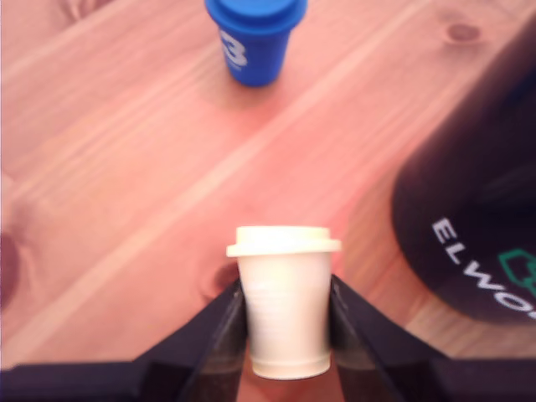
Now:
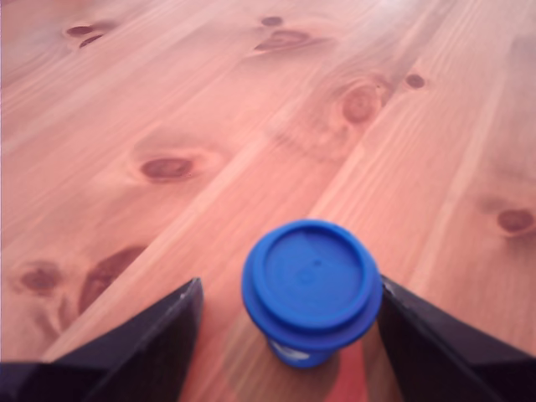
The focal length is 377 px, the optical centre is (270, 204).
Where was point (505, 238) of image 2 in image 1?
[445, 43]
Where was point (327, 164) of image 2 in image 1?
out of view
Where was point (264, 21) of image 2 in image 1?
out of view
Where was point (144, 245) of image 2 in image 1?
out of view
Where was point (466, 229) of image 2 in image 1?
[418, 28]
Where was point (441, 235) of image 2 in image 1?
[394, 28]
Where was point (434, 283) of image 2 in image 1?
[369, 59]
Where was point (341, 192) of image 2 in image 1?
out of view
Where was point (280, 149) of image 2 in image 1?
out of view
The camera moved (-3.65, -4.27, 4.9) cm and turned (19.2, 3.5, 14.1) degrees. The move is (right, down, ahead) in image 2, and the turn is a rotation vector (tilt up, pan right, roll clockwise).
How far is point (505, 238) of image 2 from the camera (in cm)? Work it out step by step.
Match in image 1: (445, 43)
Lens distortion: small
With the camera's turn undone = (445, 43) rotated by (-19.2, -3.5, -14.1) degrees = (379, 149)
Disparity in x = 379 − 505 = -126 px
Pixels from centre = 379 − 270 = 109 px
Depth = (focal length × move right − pixels from centre × move ahead) / disparity = (377 × (-3.65) − 109 × 4.9) / (-126) = (-1376.05 − 534.1) / (-126) = -1910.15 / (-126) = 15.2 cm
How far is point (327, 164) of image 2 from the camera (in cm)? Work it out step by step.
Match in image 1: out of view, so can't triangulate
Depth by eye ≈ 17.8 cm
